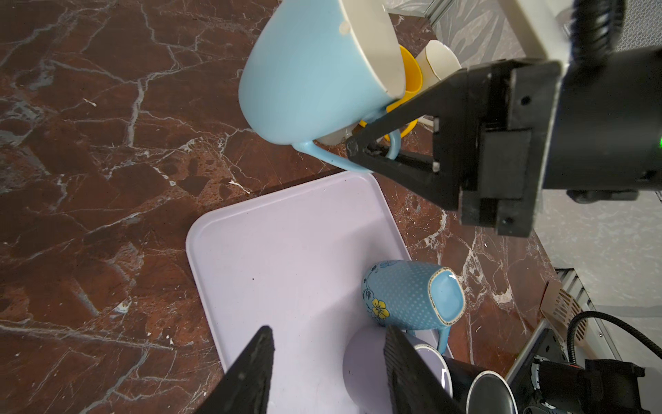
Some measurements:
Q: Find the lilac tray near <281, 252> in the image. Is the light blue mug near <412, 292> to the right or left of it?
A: Right.
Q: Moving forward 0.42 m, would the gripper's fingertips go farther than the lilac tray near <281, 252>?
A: Yes.
